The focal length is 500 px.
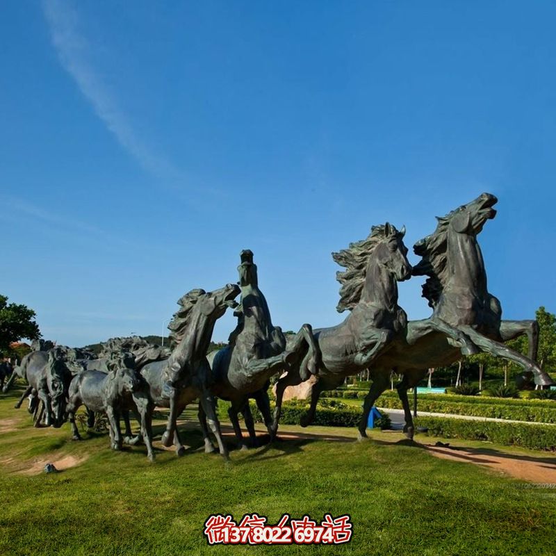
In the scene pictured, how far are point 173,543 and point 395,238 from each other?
5711 millimetres

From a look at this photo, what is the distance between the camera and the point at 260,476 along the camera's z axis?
25.8ft

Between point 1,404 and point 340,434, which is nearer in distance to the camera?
point 340,434

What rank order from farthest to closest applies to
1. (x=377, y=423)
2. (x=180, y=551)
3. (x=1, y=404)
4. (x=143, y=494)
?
(x=1, y=404)
(x=377, y=423)
(x=143, y=494)
(x=180, y=551)

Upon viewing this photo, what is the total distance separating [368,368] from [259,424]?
30.5 ft

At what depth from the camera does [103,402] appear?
11.4m

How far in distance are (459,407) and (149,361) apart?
18.9 m

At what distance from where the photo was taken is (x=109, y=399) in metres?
10.8

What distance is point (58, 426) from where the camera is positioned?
13.3 meters

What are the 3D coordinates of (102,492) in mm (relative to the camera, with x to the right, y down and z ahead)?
(-2686, 3282, 7695)

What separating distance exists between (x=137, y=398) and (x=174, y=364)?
1.41 m

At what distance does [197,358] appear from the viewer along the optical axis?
31.2 ft

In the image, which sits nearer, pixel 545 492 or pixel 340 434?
pixel 545 492

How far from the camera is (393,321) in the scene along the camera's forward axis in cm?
839

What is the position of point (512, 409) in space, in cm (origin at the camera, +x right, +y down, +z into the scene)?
(1009, 563, 2162)

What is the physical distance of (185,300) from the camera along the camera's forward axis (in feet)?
33.0

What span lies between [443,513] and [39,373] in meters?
14.7

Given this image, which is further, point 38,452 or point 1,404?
point 1,404

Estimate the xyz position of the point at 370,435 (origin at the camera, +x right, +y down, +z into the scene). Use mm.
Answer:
(2695, 4606, 14711)

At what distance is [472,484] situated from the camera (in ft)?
22.3

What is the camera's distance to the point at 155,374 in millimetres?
10188

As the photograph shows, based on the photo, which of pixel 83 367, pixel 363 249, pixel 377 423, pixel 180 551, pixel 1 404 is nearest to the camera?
pixel 180 551

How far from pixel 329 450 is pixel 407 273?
3.38m
